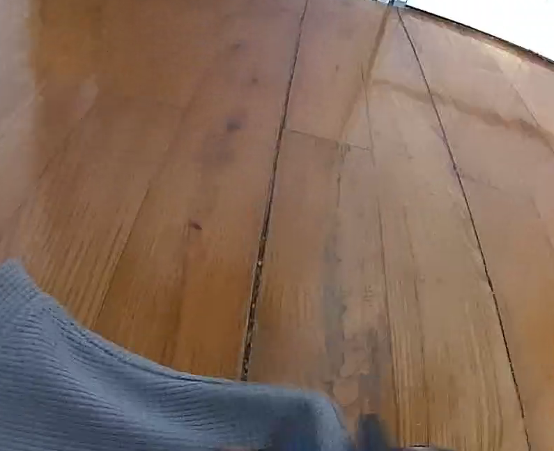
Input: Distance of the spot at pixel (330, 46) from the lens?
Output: approximately 60.5 cm
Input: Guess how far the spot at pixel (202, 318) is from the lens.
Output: approximately 27.0 cm
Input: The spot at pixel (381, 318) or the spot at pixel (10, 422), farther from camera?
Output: the spot at pixel (381, 318)
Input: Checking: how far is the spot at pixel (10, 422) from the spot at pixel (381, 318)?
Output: approximately 21.0 cm
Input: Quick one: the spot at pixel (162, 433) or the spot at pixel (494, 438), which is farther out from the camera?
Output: the spot at pixel (494, 438)
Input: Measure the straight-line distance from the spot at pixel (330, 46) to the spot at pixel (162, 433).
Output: approximately 53.5 cm
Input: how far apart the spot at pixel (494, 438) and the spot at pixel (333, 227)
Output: approximately 17.3 cm
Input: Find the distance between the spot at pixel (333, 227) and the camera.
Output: approximately 35.1 cm
